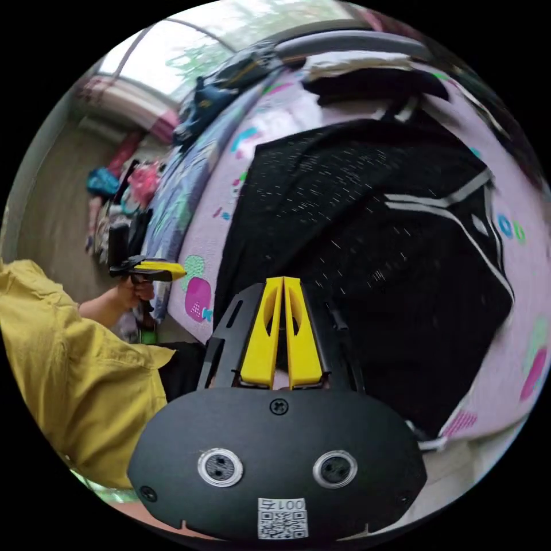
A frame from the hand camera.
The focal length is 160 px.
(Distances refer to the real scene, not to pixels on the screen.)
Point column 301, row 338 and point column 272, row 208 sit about 28.3 centimeters from each other.
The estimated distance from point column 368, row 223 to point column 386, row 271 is 7.4 centimeters.
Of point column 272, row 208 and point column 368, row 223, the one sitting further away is point column 272, row 208.
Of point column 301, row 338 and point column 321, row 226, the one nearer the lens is point column 301, row 338.
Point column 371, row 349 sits 17.6 centimeters from the camera.
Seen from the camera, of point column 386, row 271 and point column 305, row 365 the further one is point column 386, row 271.
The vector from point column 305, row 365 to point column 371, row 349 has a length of 16.6 centimeters.
